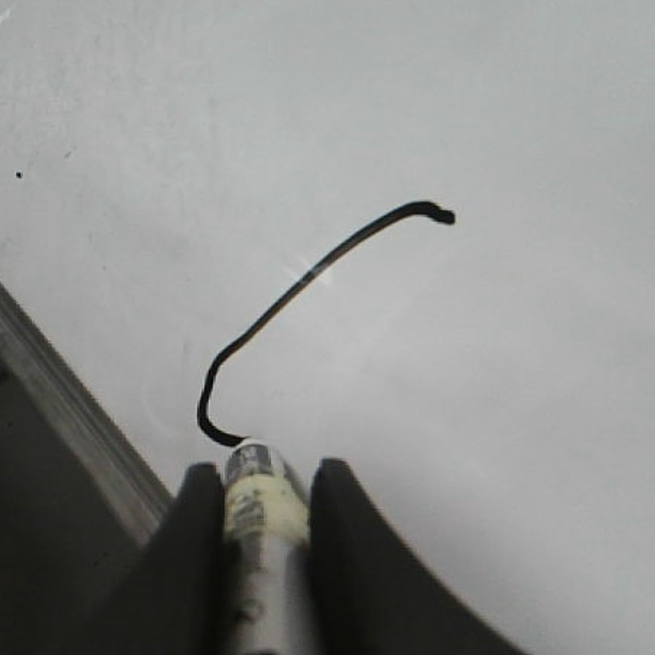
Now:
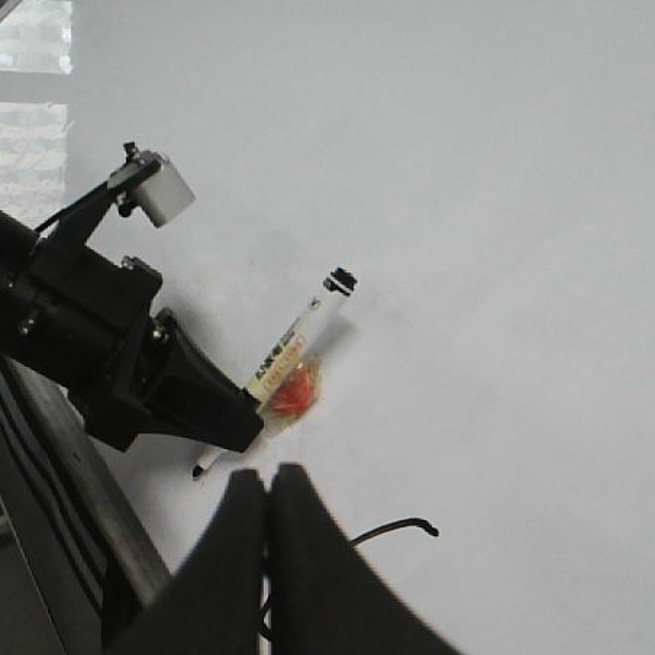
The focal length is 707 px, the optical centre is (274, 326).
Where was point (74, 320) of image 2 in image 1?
moved
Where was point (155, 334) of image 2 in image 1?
moved
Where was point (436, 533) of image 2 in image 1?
[451, 219]
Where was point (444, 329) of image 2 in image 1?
out of view
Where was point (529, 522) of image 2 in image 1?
[618, 151]
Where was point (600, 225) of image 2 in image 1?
out of view
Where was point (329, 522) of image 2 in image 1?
on the gripper
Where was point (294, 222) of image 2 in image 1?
out of view
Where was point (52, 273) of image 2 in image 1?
moved
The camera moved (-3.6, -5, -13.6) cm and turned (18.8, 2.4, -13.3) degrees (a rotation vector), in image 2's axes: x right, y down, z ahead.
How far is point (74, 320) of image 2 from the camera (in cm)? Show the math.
Same point in image 1: it moved, so can't triangulate
Depth by eye ≈ 32.5 cm
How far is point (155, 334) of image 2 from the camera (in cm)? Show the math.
Same point in image 1: it moved, so can't triangulate
Depth by eye ≈ 34.3 cm
